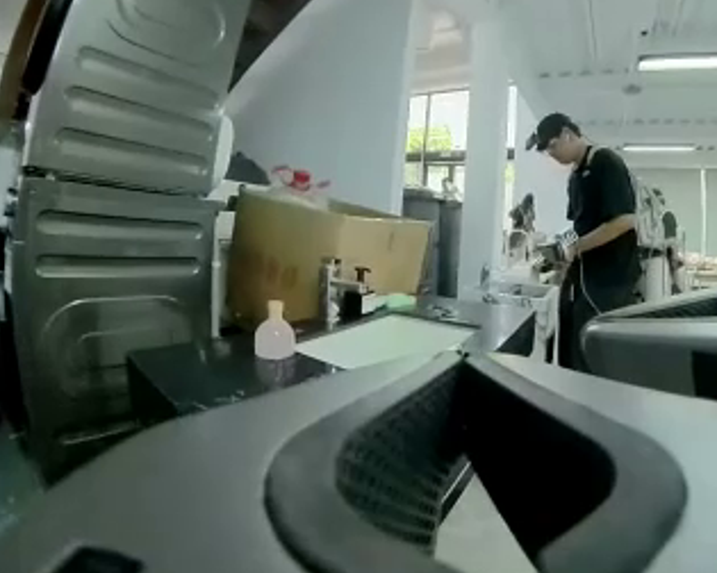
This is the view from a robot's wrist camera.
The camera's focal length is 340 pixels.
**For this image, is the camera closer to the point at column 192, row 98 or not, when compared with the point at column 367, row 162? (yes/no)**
yes

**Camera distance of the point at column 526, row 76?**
around 275 centimeters

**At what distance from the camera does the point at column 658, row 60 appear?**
around 160 centimeters

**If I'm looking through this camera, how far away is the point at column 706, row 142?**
around 285 centimeters

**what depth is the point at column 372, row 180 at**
around 160 centimeters

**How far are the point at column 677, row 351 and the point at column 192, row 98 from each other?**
around 107 centimeters

